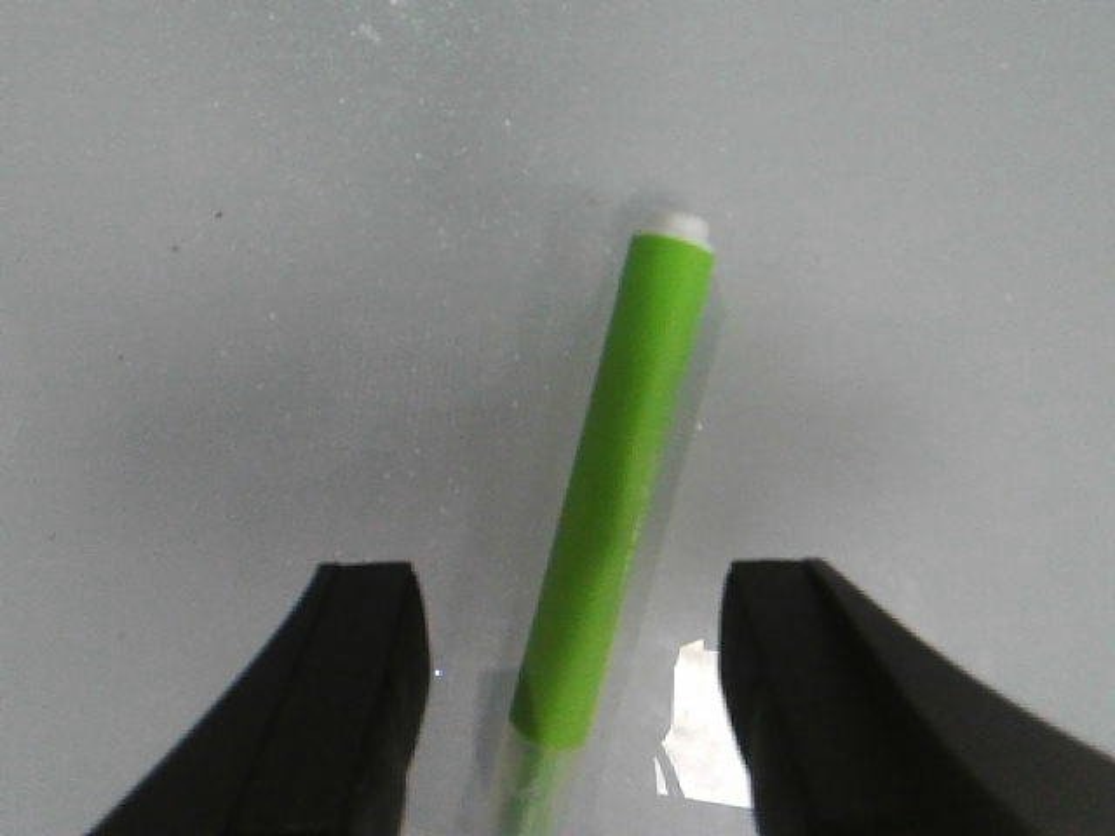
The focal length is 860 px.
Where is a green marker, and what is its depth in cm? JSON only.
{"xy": [664, 286], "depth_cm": 15.0}
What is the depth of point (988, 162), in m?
0.162
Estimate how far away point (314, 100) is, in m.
0.168
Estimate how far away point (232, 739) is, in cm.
7.8
